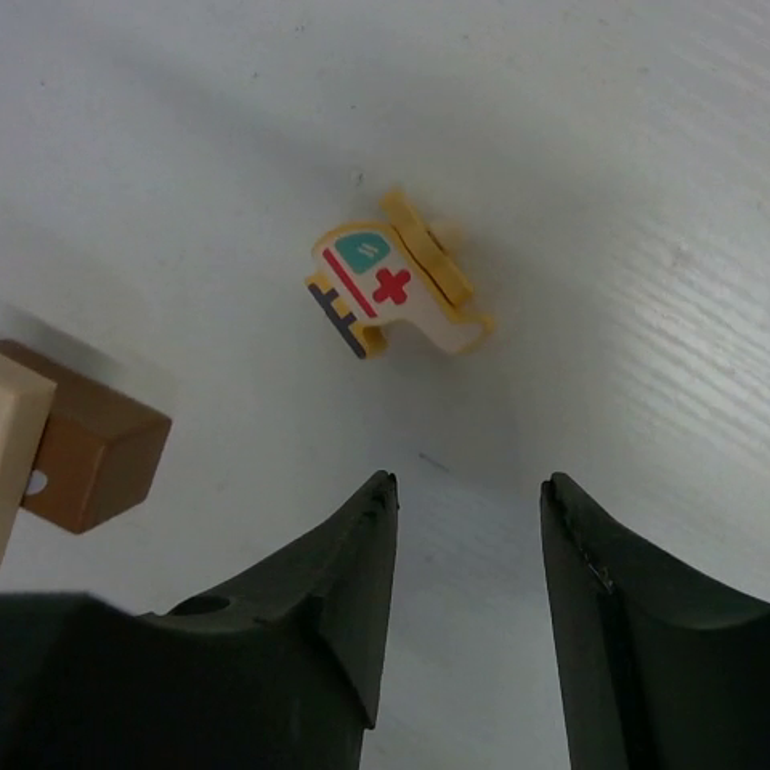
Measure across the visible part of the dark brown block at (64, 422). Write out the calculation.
Physical span ~ 4.1 cm
Endpoints: (24, 506), (87, 377)
Span in the image = sqrt((87 - 24)**2 + (506 - 377)**2) = 144 px
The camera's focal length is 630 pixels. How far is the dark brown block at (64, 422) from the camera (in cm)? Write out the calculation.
Depth = focal length * physical span / span in the image = 630 * 4.1 / 144 = 17.9 cm
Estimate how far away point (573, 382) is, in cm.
17.3
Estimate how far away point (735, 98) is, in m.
0.157
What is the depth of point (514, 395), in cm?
17.6
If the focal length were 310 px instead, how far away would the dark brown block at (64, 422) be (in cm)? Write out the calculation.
Depth = focal length * physical span / span in the image = 310 * 4.1 / 144 = 8.8 cm
